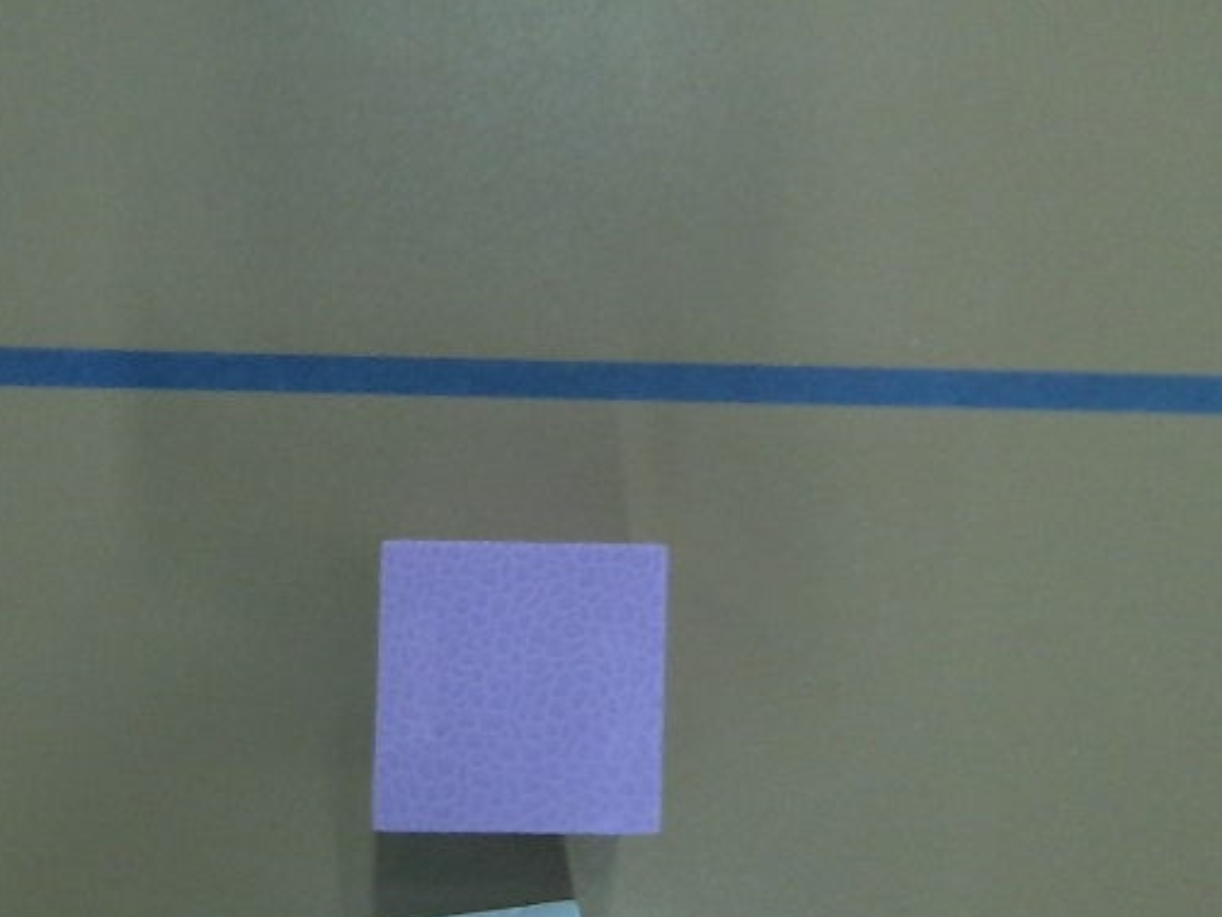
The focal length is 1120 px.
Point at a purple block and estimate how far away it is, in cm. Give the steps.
Location: (522, 651)
Endpoints: (378, 685), (664, 689)
Size in pixels = √((664 − 378)² + (689 − 685)²) = 286 px
Real size ≈ 6.0 cm
Distance from the camera = focal length × real size ÷ size in pixels = 1120 × 6.0 ÷ 286 = 23.5 cm
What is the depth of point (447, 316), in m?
0.29
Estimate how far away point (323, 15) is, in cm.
29.3
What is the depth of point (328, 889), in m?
0.29
